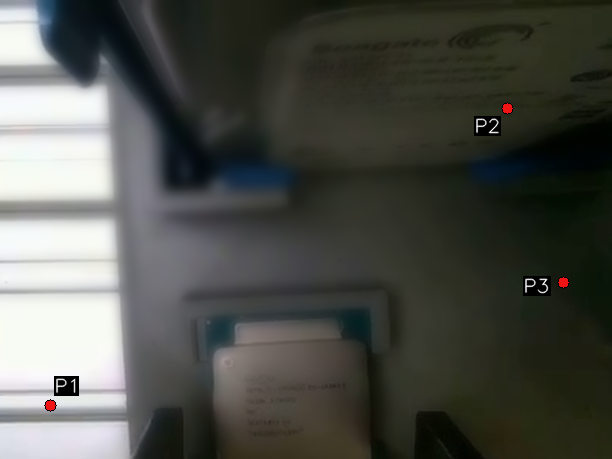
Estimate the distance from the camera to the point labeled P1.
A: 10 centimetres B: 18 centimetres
B
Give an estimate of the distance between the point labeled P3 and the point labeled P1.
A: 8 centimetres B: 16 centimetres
B
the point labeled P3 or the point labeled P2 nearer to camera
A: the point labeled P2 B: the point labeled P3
A
